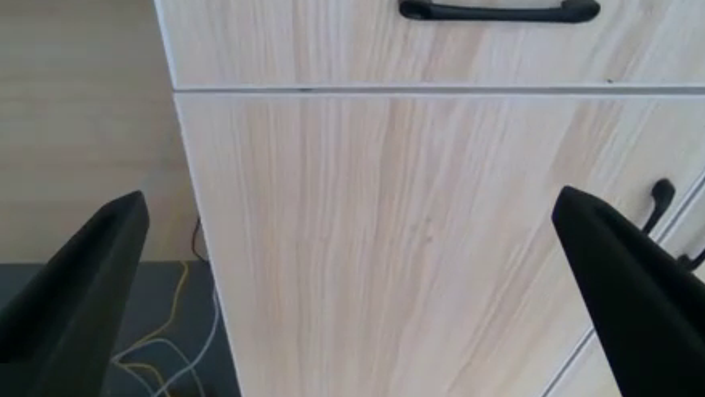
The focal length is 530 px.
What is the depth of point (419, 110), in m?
0.439
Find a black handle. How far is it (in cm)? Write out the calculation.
Position in the image: (497, 10)
Edge pixels: (398, 6), (599, 10)
Apparent span = √((599 − 398)² + (10 − 6)²) = 201 px
Real span ≈ 14.1 cm
Depth = focal length × real span ÷ apparent span = 530 × 14.1 ÷ 201 = 37.2 cm
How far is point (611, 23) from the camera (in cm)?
38.9
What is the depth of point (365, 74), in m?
0.408
